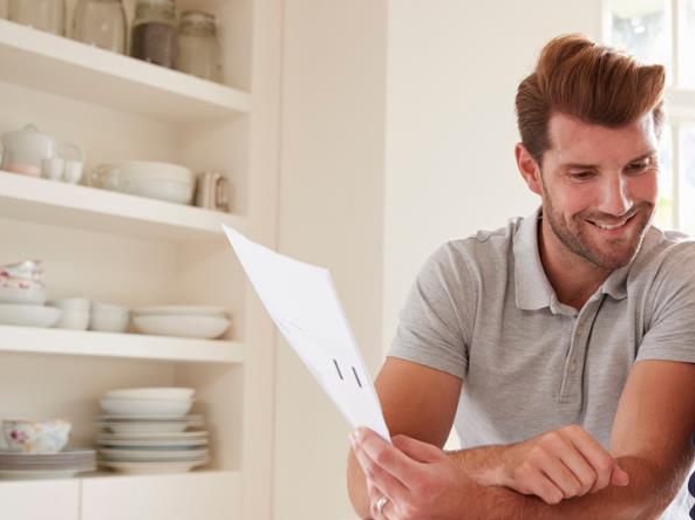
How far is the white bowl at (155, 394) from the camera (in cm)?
316.2
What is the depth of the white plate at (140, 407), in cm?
313.9
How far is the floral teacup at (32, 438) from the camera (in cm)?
288.5
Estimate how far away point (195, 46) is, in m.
3.465
